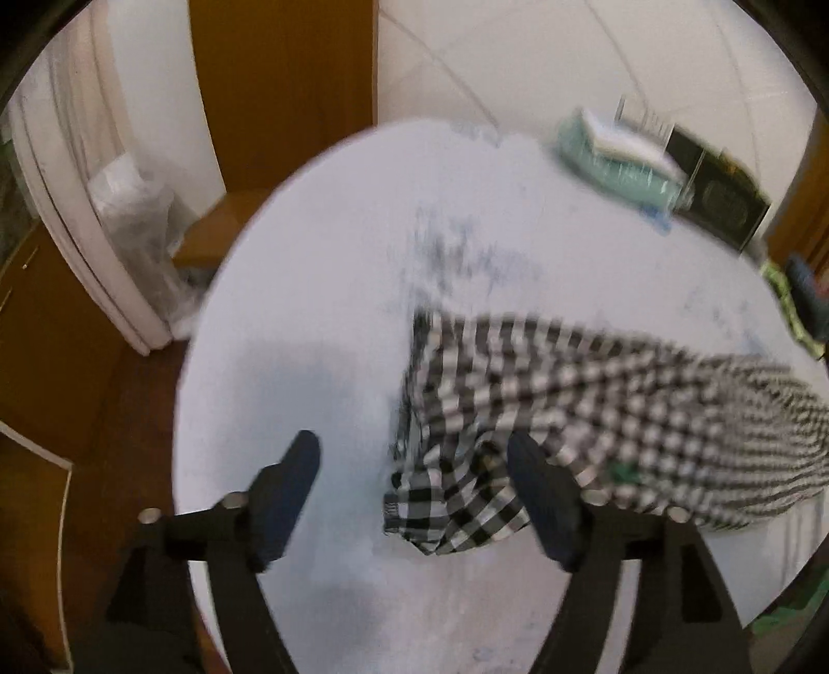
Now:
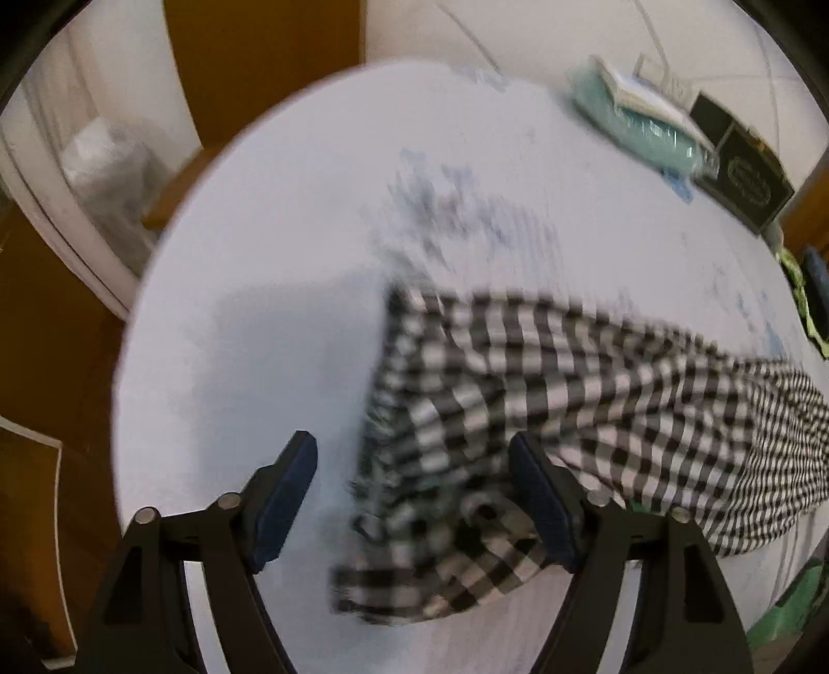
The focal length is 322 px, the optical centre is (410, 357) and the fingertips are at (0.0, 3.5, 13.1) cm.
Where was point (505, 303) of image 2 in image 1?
[500, 324]
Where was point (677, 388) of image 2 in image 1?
[644, 379]
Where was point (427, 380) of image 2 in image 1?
[446, 375]
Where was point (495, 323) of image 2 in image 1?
[493, 339]
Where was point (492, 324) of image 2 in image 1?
[491, 340]
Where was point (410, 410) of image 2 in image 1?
[434, 393]
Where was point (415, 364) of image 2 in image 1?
[435, 366]
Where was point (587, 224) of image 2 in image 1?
[571, 260]
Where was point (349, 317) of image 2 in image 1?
[381, 336]
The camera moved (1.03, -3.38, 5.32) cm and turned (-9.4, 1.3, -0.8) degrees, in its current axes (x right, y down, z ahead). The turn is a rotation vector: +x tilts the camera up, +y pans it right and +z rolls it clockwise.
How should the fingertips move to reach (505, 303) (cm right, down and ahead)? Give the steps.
Same point in image 1: (500, 324)
Lens distortion: small
With the camera's turn undone = (500, 324) rotated by (9.4, -1.3, 0.8) degrees = (496, 271)
Shift in y = 271 - 303 = -32 px
Pixels from centre = 271 - 357 = -86 px
Depth = (focal length · move down - pixels from centre · move ahead) / shift = (322 · (-3.38) - (-86) · 5.32) / (-32) = (-1088.36 - (-457.52)) / (-32) = -630.84 / (-32) = 19.7 cm
Right of the camera ≈ 6.1 cm
Down from the camera ≈ -3.5 cm
From the fingertips = (right, down, depth) - fingertips = (6.1, -3.5, 19.7) - (0.0, 3.5, 13.1) = (6.1, -7.0, 6.6) cm
Between the fingers? no
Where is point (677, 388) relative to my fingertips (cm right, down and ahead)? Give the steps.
Same point in image 1: (644, 379)
Lens distortion: significant, but it mostly cancels in the depth
With the camera's turn undone = (644, 379) rotated by (9.4, -1.3, 0.8) degrees = (633, 329)
Shift in y = 329 - 388 = -59 px
Pixels from centre = 329 - 357 = -28 px
Depth = (focal length · move down - pixels from centre · move ahead) / shift = (322 · (-3.38) - (-28) · 5.32) / (-59) = (-1088.36 - (-148.96)) / (-59) = -939.4 / (-59) = 15.9 cm
Right of the camera ≈ 17.8 cm
Down from the camera ≈ 2.1 cm
From the fingertips = (right, down, depth) - fingertips = (17.8, 2.1, 15.9) - (0.0, 3.5, 13.1) = (17.8, -1.4, 2.8) cm
Between the fingers? no
